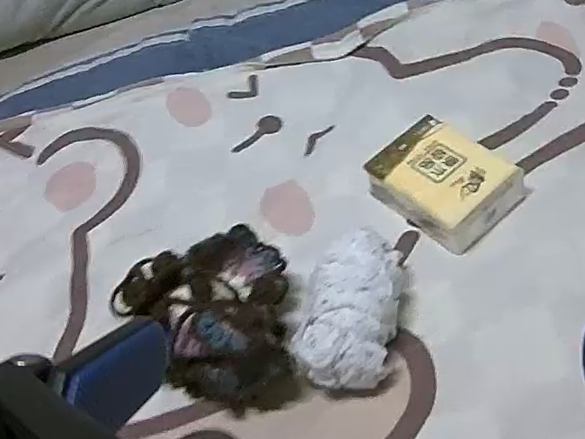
Horizontal direction for moving the yarn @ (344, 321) to the small yellow carton @ (454, 188)? (left/right) -> right
Based on the photo, is the yarn too wide to grip with fingers that open to 6.4 cm? -> Nope
Judging by the image, which way, down or up, should the yarn go to reach the small yellow carton @ (454, 188)? -> up
